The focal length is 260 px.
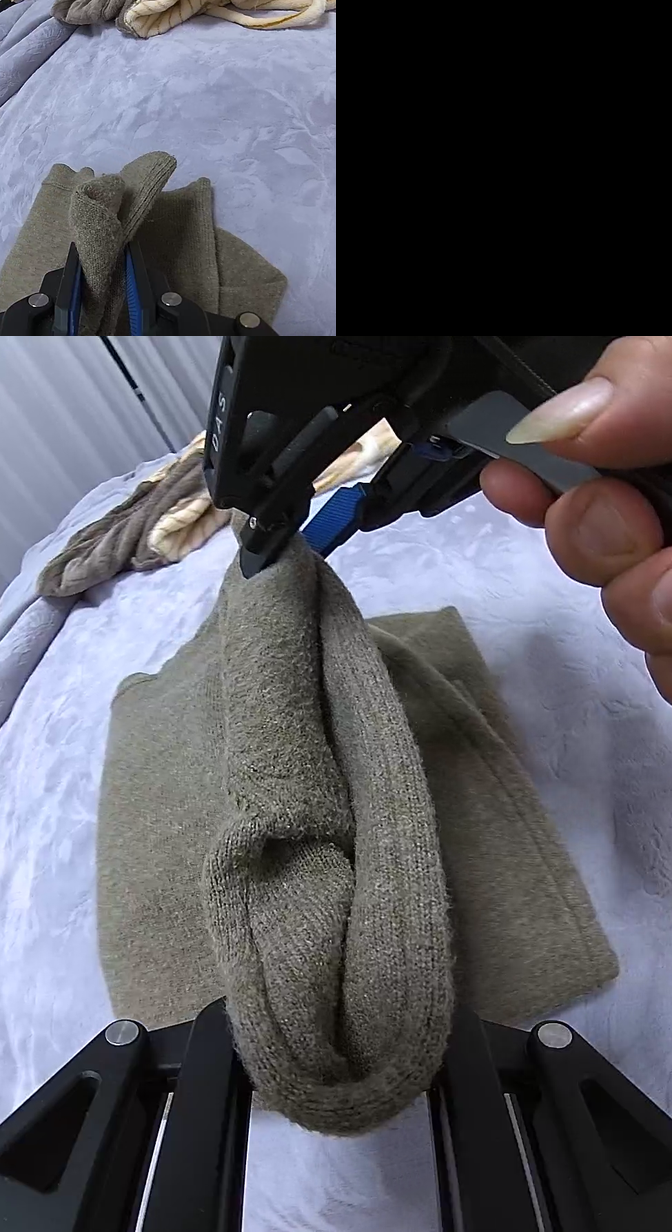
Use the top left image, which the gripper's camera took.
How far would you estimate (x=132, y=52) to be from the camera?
35.6cm

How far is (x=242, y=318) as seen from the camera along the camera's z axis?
0.07 m

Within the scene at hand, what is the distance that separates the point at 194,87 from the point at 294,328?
234 millimetres

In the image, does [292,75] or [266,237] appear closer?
[266,237]

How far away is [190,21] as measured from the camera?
346 mm

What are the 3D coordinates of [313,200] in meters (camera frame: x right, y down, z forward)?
(0.118, 0.023, 0.184)

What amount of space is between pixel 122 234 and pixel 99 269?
0.02m

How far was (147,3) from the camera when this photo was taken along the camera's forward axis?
31.9cm

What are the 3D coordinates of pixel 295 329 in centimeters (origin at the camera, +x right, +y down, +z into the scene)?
(10.1, 11.0, 14.6)

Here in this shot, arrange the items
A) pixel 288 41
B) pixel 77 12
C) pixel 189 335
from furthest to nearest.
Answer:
pixel 77 12, pixel 288 41, pixel 189 335

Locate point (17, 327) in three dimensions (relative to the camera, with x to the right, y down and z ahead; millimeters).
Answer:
(-40, 45, 54)

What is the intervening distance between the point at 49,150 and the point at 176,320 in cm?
31.2

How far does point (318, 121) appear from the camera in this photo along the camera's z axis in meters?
0.21

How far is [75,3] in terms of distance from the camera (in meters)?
0.43

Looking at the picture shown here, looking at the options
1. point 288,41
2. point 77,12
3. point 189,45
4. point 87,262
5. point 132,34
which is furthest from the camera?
point 77,12

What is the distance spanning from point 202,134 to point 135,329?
194 mm

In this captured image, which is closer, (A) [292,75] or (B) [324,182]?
(B) [324,182]

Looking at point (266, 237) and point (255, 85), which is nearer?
point (266, 237)

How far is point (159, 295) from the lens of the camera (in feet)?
0.27

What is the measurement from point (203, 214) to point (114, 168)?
111mm

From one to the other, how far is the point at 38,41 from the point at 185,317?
588 mm

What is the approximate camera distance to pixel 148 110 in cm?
27.8

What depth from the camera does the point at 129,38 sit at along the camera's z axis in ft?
1.26
